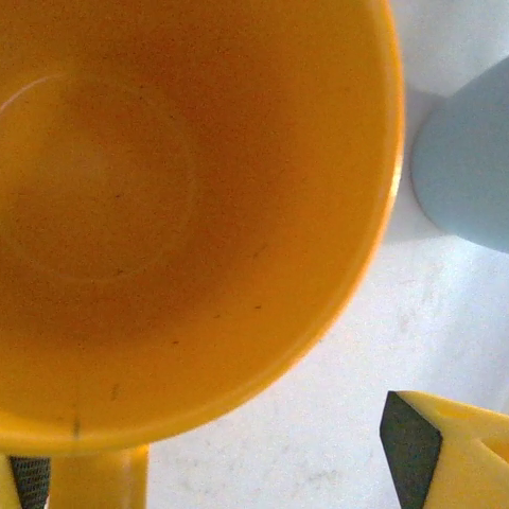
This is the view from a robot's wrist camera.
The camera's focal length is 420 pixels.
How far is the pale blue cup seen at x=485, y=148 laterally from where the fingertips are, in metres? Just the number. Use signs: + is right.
+0.083
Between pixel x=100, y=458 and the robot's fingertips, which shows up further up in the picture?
the robot's fingertips
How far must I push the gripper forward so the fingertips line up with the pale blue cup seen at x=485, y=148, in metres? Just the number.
0.064
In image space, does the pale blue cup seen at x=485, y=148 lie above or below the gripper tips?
above
